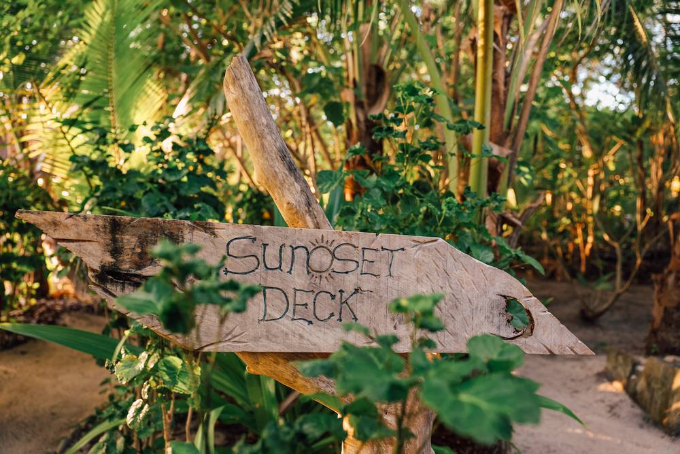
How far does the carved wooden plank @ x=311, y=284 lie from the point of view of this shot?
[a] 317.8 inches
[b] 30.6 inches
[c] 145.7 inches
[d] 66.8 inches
[b] 30.6 inches
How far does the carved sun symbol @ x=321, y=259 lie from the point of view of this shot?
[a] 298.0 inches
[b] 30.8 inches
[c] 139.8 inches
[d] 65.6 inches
[b] 30.8 inches
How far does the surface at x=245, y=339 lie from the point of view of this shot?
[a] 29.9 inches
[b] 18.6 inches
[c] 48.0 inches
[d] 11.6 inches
[a] 29.9 inches
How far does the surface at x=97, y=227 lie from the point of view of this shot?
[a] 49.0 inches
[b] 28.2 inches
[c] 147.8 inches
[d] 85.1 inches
[b] 28.2 inches
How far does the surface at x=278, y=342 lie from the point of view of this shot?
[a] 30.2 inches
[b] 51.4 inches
[a] 30.2 inches
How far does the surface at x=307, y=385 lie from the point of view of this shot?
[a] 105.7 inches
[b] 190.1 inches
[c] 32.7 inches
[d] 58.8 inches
[c] 32.7 inches
